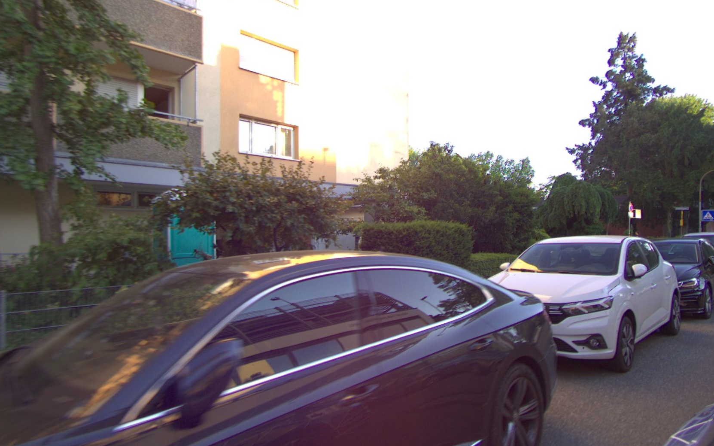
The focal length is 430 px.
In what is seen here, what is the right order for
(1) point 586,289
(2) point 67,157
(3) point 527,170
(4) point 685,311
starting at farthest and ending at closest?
(3) point 527,170 → (2) point 67,157 → (4) point 685,311 → (1) point 586,289

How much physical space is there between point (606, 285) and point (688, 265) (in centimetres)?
469

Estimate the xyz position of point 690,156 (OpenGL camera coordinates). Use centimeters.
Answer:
(2677, 517, -3534)

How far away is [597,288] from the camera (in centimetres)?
477

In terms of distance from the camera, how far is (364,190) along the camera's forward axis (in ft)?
41.4

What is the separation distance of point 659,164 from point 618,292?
136 ft

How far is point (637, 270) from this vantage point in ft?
17.3

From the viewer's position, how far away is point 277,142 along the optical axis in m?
15.5

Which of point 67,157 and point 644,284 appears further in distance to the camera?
point 67,157

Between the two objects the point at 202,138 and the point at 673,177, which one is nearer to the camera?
the point at 202,138

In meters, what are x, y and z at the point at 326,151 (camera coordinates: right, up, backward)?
(-1.20, 2.68, -16.67)

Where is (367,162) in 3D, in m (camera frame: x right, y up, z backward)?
(0.44, 2.64, -19.37)

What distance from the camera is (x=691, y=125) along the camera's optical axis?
117ft

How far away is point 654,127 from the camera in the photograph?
123 feet

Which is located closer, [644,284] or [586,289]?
[586,289]

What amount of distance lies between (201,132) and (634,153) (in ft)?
125

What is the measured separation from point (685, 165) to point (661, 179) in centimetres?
299

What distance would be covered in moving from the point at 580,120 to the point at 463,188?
123 feet

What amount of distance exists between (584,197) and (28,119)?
35.9m

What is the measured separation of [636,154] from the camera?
3706 cm

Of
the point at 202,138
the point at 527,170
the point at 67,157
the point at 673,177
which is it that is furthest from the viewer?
the point at 527,170

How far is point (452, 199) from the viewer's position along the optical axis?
42.2 feet

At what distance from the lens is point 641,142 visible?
3659 cm
